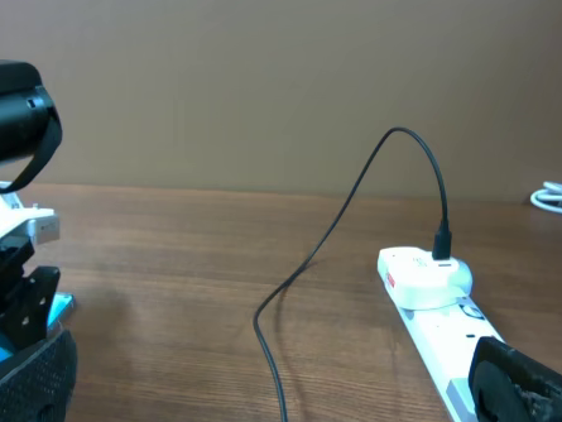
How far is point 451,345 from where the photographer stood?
1.047 feet

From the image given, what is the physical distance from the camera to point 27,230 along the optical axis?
13.28 inches

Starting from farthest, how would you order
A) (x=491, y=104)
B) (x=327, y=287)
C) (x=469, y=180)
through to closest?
(x=469, y=180), (x=491, y=104), (x=327, y=287)

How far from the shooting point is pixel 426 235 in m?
0.525

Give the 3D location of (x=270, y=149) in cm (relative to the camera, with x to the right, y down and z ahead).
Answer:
(-1.5, -9.3, 62.4)

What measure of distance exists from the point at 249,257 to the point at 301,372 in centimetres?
17.7

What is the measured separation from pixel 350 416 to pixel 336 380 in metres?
0.031

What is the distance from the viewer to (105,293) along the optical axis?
41.5cm

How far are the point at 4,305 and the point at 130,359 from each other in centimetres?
10.8

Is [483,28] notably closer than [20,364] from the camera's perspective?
No

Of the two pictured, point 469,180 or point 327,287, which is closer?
point 327,287

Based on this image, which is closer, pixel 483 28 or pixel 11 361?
pixel 11 361

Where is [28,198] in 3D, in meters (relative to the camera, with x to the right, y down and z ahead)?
(-0.392, -0.019, 0.625)

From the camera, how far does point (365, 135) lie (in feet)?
1.973

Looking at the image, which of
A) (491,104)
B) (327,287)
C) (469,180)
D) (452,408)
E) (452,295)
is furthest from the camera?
(469,180)

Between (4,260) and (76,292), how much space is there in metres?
0.144

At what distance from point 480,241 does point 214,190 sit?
39.3 cm

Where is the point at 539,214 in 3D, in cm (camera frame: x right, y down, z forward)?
(36.6, 0.4, 58.2)

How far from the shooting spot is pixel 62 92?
613 millimetres

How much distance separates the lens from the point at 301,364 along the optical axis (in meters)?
0.333

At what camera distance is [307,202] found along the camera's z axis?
614 millimetres

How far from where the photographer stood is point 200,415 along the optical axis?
0.290 meters

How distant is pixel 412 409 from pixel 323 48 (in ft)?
1.464
